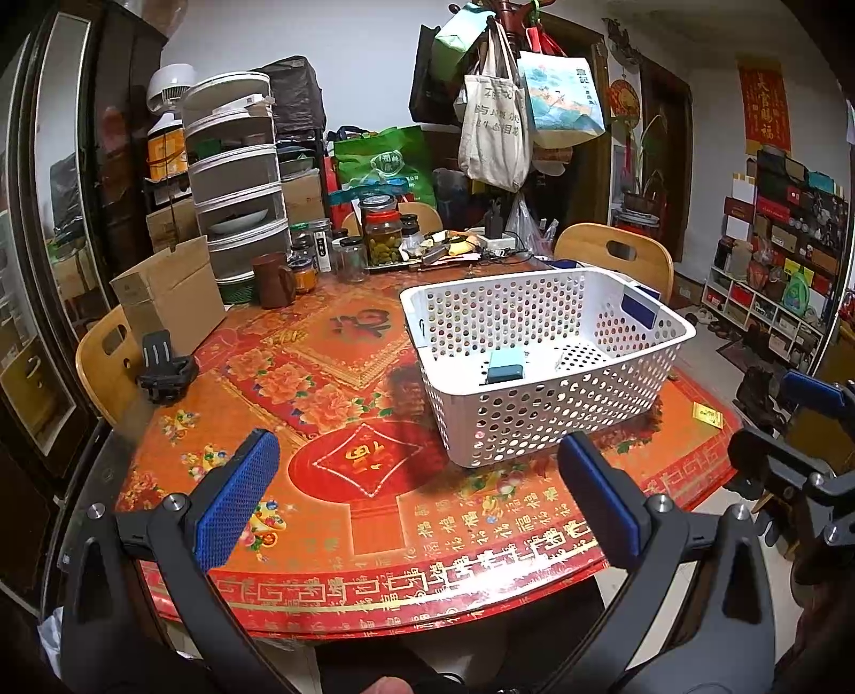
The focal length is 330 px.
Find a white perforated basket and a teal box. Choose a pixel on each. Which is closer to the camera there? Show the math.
White perforated basket: at (556, 406), depth ≈ 28.2 cm
Teal box: at (505, 366), depth ≈ 38.7 cm
Depths: 28.2 < 38.7
Closer: white perforated basket
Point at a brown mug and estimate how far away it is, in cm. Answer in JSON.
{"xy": [274, 279], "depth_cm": 72.2}
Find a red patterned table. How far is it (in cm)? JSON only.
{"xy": [342, 481], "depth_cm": 33.6}
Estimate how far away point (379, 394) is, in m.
0.463
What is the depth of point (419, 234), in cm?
94.3
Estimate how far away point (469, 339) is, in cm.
48.3
